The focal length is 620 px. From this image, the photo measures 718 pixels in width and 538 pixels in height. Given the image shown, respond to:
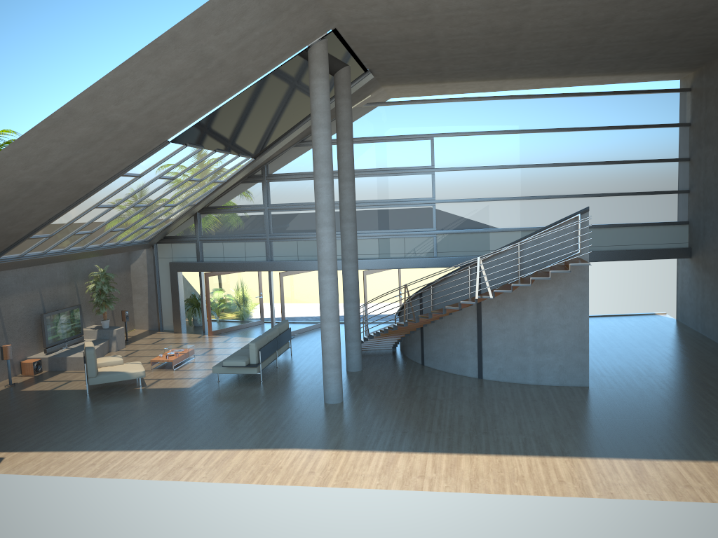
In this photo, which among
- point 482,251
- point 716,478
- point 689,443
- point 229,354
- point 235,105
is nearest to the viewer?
point 716,478

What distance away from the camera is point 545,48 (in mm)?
13723

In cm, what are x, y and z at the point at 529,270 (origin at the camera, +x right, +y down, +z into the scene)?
(346, 4, 1267)

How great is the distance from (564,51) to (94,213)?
1116 centimetres

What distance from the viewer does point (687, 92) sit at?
17.6 meters

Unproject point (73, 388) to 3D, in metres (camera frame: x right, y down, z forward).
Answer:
(-6.43, 2.69, 13.99)

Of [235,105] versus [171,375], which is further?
[171,375]

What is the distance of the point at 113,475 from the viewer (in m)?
9.25

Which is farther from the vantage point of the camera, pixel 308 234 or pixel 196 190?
pixel 308 234

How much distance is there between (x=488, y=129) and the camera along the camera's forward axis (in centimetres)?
1751

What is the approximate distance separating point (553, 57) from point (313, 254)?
839 centimetres

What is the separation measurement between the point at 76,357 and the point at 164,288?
5006 mm

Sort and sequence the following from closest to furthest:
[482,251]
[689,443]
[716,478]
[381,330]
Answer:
1. [716,478]
2. [689,443]
3. [381,330]
4. [482,251]

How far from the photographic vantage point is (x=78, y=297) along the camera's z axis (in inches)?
701

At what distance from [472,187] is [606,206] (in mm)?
3867

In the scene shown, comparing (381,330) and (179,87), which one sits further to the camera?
(381,330)

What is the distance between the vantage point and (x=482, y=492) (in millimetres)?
8230

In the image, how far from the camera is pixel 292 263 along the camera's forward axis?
60.2 ft

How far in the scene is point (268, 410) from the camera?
1190 cm

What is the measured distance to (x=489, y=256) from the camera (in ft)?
38.3

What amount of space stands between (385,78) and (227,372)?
8524mm

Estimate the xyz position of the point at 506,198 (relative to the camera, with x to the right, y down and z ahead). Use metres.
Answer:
(4.18, -2.00, 17.62)

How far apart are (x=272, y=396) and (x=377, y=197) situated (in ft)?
24.0
